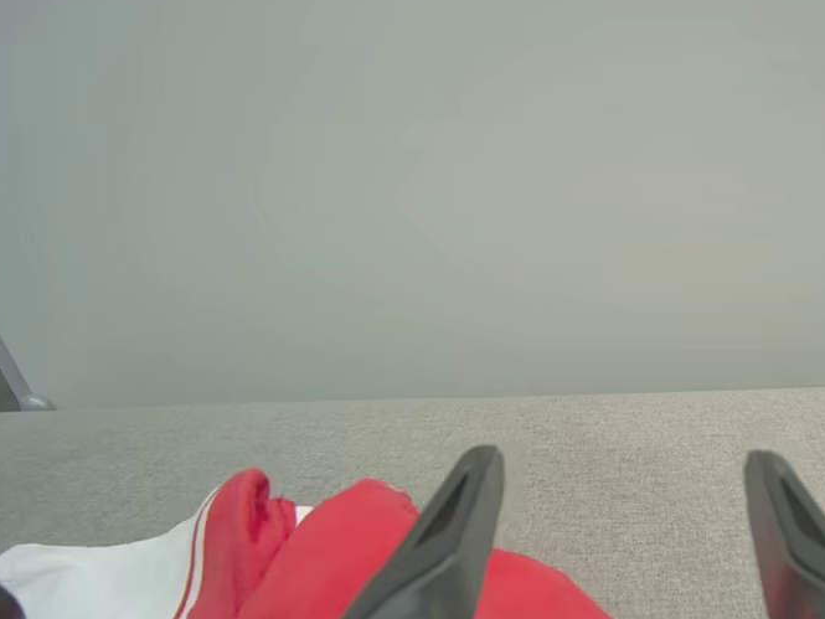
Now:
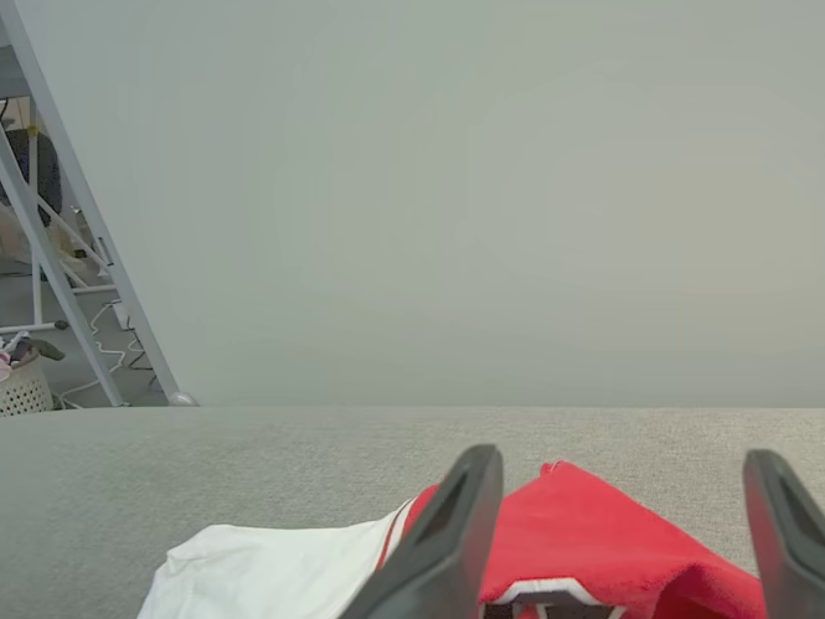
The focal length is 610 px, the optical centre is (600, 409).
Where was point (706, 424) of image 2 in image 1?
[586, 412]
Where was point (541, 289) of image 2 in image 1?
[425, 274]
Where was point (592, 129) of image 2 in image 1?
[468, 102]
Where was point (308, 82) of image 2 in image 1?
[151, 47]
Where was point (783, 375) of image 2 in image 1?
[678, 358]
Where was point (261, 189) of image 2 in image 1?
[106, 166]
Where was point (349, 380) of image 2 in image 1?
[222, 375]
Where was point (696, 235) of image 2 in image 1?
[583, 215]
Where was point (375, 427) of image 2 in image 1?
[226, 427]
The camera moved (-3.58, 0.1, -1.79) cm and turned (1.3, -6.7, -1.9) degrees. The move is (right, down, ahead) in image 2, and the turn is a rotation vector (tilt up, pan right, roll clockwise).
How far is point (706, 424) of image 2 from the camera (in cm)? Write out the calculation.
Same point in image 1: (586, 412)
Lens distortion: small
Without the rotation = (586, 412) rotated by (-1.3, 6.7, 1.9) degrees = (657, 427)
Shift in x = 657 - 706 = -49 px
Pixels from centre = 657 - 600 = 57 px
Depth = (focal length × move right - pixels from centre × move ahead) / shift = (610 × (-3.58) - 57 × (-1.79)) / (-49) = (-2183.8 - (-102.03)) / (-49) = -2081.77 / (-49) = 42.5 cm
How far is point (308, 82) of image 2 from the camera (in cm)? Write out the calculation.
Same point in image 1: (151, 47)
Lens distortion: too large to triangulate
Depth by eye ≈ 57.4 cm
